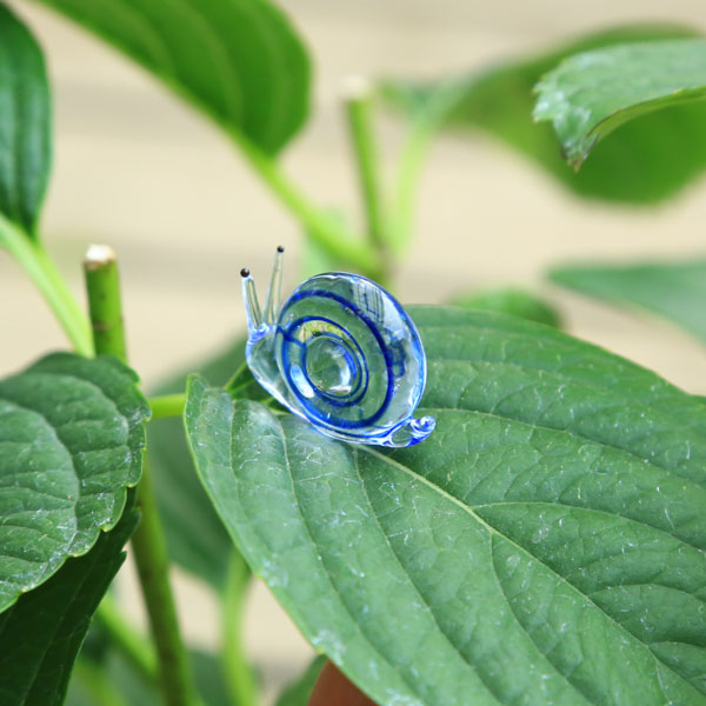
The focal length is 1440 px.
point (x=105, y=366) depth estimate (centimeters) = 16.4
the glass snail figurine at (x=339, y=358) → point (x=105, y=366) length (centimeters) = 2.7
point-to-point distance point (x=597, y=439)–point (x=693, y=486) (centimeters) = 1.1
